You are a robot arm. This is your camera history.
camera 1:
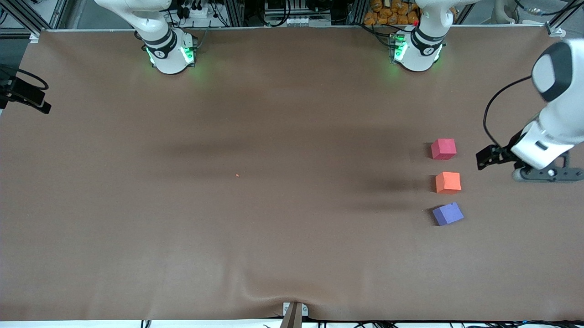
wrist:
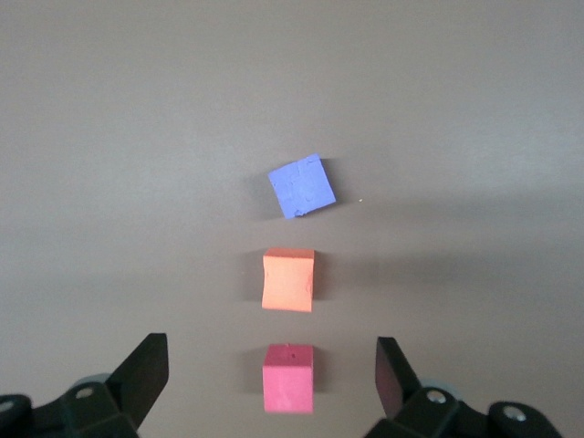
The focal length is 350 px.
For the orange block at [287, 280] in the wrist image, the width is 6 cm.
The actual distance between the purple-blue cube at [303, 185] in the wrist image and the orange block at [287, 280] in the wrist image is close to 11 cm.
